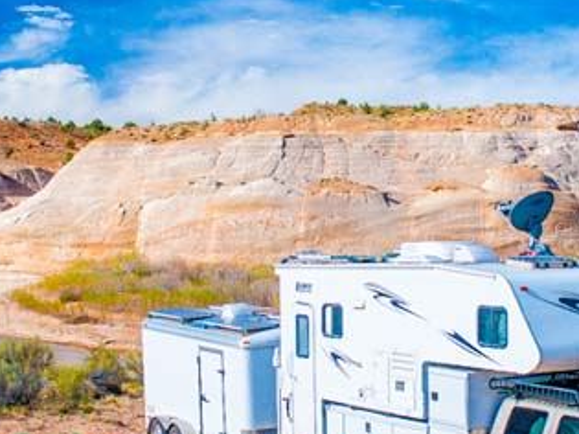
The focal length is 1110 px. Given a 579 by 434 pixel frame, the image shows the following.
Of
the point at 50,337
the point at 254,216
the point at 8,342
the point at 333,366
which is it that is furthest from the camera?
the point at 254,216

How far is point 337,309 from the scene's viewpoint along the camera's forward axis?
12.7m

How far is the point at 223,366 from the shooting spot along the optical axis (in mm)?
14847

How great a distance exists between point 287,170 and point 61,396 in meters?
35.1

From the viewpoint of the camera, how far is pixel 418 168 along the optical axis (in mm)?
56630

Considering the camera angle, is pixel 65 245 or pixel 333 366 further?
pixel 65 245

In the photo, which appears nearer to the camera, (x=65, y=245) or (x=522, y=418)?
(x=522, y=418)

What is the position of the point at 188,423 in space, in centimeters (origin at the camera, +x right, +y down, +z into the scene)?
(-145, 299, 1605)

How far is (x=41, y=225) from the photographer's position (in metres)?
60.1

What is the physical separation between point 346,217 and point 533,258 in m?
39.9

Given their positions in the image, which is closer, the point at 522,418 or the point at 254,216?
the point at 522,418

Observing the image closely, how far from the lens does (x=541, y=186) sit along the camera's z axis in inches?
2047

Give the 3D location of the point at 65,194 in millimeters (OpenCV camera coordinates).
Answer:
(-12245, -1225, 62215)

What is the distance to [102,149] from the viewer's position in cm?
6474

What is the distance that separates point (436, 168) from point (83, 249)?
61.2 feet

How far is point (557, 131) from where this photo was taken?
190 ft

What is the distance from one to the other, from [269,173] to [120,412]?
36257mm

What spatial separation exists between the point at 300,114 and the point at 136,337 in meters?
30.8

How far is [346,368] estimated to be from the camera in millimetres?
12463

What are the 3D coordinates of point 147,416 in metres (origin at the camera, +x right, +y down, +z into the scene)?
(-2.18, 3.10, 17.28)

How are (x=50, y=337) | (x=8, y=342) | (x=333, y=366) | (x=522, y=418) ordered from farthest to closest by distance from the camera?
(x=50, y=337)
(x=8, y=342)
(x=333, y=366)
(x=522, y=418)

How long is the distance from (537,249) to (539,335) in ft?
7.31

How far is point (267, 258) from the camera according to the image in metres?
50.9
